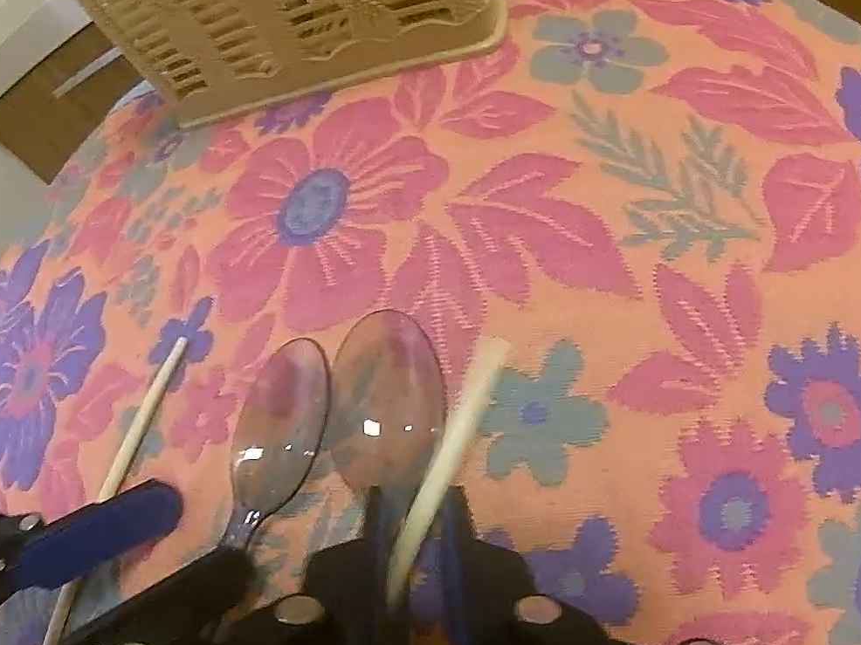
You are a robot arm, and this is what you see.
Which lies at a shorter distance from the camera: the floral cloth or the pale chopstick near (136, 435)? Answer: The floral cloth
What is the depth value of the spoon near (277, 435)? No need to be exact. Answer: ~0.16 meters
Can you estimate how long the spoon near (277, 435) is? No need to be exact. Answer: ~0.07 meters
